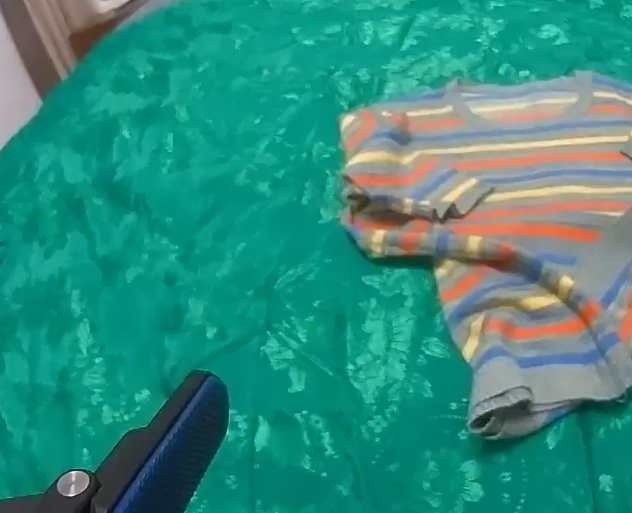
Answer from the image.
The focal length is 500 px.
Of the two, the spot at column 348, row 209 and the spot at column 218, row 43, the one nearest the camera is the spot at column 348, row 209.
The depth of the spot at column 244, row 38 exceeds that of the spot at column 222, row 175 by 318mm.
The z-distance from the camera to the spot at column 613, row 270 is 341mm.
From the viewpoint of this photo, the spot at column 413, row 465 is 314mm away.
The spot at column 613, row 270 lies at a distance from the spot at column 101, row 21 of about 2226mm.
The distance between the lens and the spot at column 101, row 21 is 1888mm.
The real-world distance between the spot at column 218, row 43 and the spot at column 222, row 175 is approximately 480mm.
